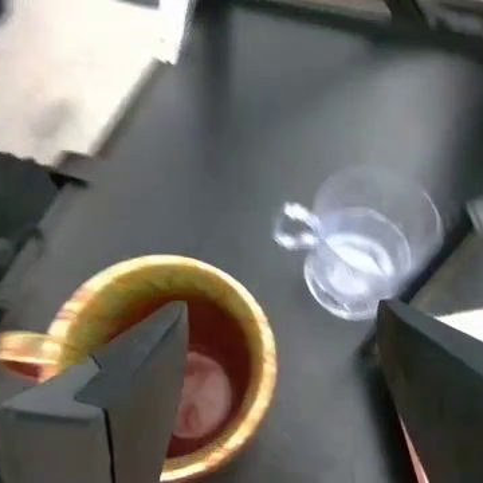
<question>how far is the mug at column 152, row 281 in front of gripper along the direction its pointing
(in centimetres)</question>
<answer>10.0 cm</answer>
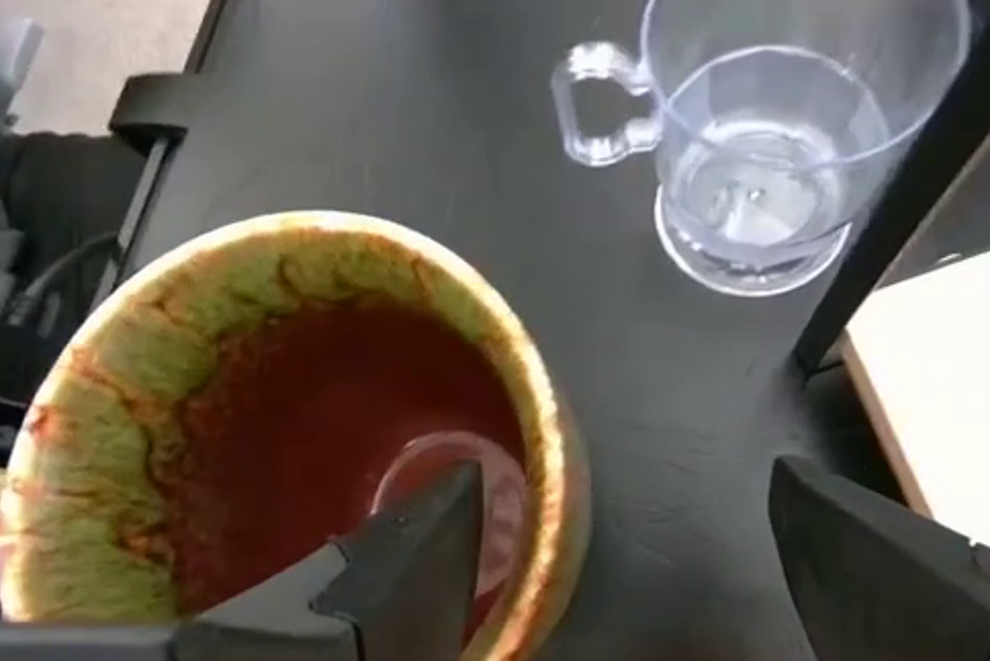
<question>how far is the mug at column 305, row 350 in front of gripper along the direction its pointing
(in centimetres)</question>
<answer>5.1 cm</answer>
